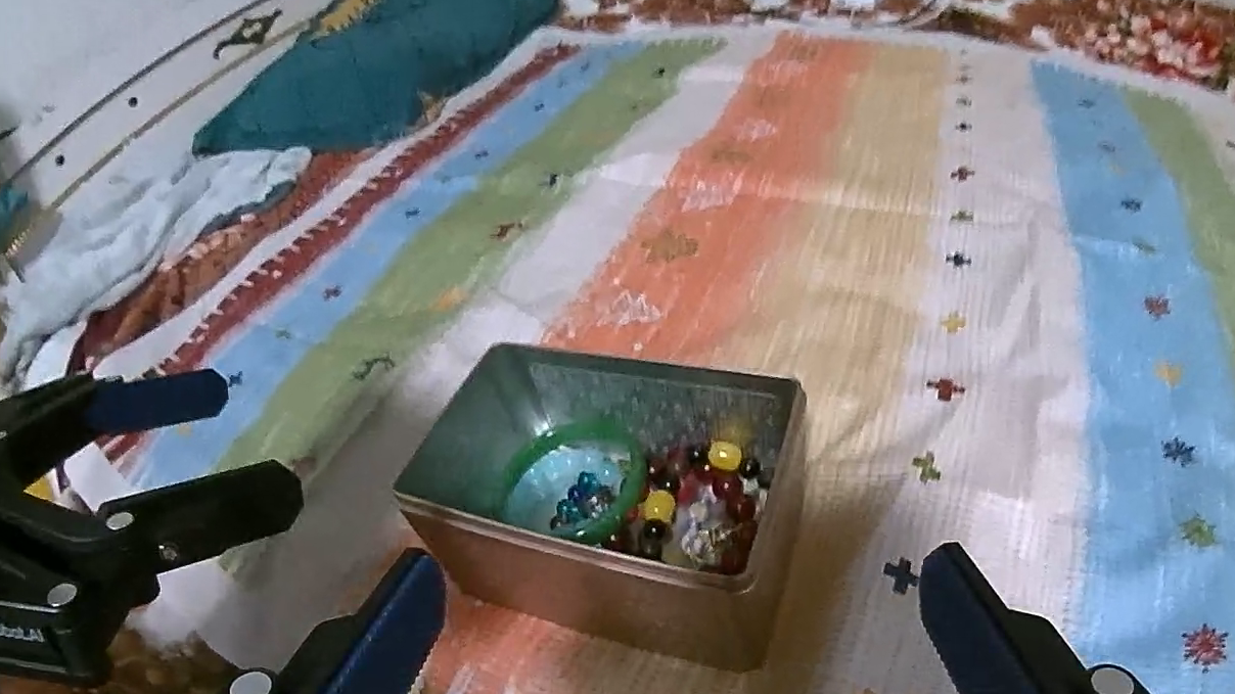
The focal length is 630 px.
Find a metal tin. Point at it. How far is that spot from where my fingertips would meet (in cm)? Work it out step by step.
Where the fingertips would meet: pixel (696, 564), depth ≈ 12.9 cm
Metal tin: pixel (520, 391), depth ≈ 28.7 cm
Ahead = object depth - fingertip depth = 28.7 - 12.9 = 15.8 cm
Right of the fingertips ≈ -8.1 cm
Down from the fingertips ≈ -3.6 cm
Distance = sqrt(ahead^2 + right^2 + down^2) = sqrt(15.8^2 + (-8.1)^2 + (-3.6)^2) = 18.1 cm
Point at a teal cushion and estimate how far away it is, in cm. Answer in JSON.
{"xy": [424, 18], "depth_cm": 77.8}
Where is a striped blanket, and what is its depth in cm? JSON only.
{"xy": [1111, 332], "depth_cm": 31.2}
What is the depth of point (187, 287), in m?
0.488
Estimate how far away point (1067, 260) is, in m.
0.354
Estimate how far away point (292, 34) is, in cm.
78.4
